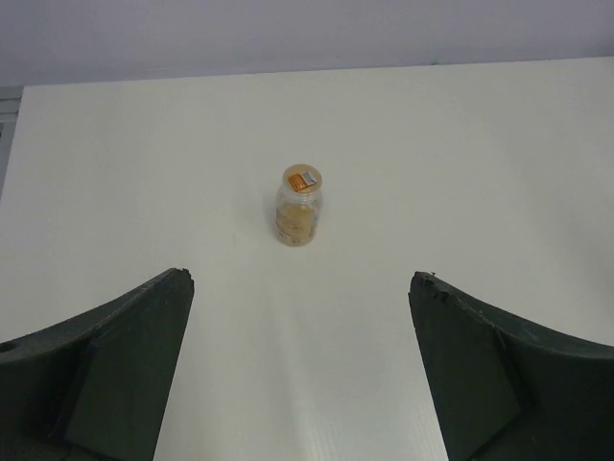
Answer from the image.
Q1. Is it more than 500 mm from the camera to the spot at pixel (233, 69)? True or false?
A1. True

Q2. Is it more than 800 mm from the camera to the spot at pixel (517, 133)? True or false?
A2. False

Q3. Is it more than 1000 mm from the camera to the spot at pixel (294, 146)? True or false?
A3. False

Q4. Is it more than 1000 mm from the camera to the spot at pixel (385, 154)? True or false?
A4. False

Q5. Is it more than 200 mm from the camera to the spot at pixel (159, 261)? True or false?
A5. True

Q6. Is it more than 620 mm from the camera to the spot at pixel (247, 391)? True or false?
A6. False

